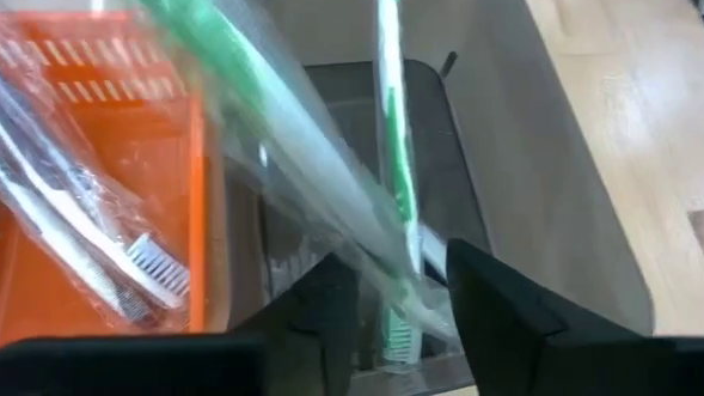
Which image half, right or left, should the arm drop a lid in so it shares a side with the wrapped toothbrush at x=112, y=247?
Left
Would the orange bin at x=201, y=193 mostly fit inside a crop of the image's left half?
Yes
